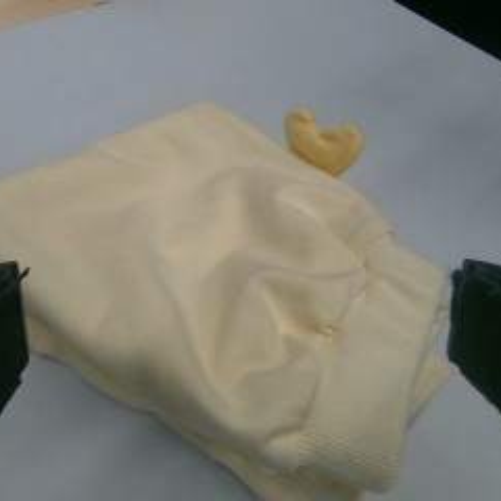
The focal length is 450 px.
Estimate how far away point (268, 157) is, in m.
0.23
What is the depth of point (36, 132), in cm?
27.3
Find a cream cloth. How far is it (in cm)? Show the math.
Pixel: (228, 295)
Edges: (37, 167), (413, 412)
Apparent size = √((413 − 37)² + (412 − 167)²) = 449 px
Real size ≈ 18.1 cm
Distance from the camera = focal length × real size / apparent size = 450 × 18.1 / 449 = 18.1 cm
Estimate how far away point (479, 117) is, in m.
0.36
